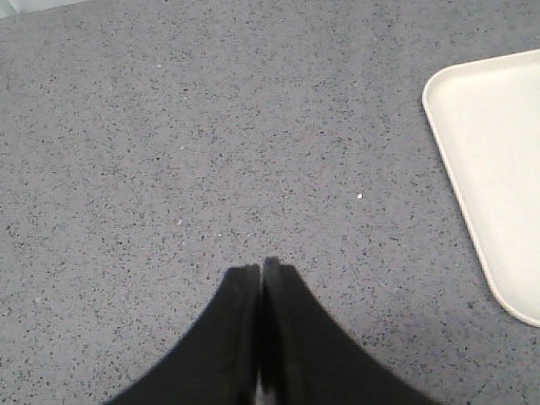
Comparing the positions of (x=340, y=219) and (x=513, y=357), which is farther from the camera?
(x=340, y=219)

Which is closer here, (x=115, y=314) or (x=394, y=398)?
(x=394, y=398)

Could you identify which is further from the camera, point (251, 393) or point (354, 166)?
point (354, 166)

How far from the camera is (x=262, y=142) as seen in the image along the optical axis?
1.448 feet

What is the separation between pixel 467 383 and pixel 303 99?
0.257 meters

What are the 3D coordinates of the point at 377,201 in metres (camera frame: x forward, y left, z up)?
(0.398, -0.082, 0.001)

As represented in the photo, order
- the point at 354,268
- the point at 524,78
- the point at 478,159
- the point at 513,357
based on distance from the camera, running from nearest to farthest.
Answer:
the point at 513,357, the point at 354,268, the point at 478,159, the point at 524,78

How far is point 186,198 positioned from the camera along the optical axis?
1.394 ft

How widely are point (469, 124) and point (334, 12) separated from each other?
182mm

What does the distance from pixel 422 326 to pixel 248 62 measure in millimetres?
285

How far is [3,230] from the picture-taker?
0.436 m

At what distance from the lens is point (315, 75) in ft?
1.540

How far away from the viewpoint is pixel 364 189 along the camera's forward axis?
0.405 meters

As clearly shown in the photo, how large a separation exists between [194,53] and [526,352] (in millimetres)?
379

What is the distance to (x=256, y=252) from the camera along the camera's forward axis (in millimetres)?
392

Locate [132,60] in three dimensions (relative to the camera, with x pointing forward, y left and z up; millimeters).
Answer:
(514, 139, 143)

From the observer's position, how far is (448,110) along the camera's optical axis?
426mm

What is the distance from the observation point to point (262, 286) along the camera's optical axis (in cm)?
11.9

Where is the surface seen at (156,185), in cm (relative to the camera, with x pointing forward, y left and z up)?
(43.5, 9.6, 1.5)

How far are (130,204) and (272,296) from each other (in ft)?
1.138

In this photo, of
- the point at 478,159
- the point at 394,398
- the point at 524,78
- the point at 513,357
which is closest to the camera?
the point at 394,398

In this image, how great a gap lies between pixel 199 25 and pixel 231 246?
9.99 inches

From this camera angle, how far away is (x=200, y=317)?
0.095m
